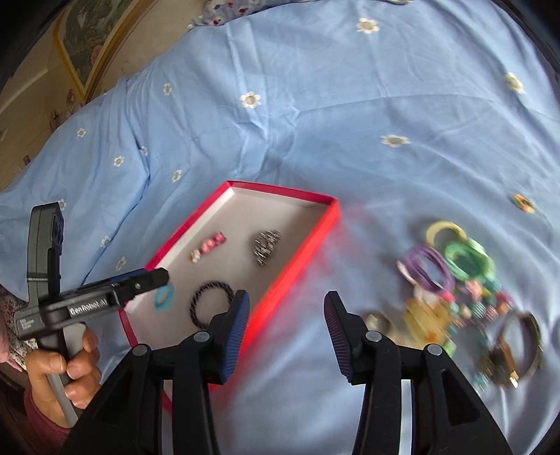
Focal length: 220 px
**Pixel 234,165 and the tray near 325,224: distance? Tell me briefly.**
13.1 inches

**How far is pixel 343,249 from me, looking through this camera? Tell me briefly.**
I'd say 8.4 inches.

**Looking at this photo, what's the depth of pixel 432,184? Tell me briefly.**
8.0 inches from the camera.

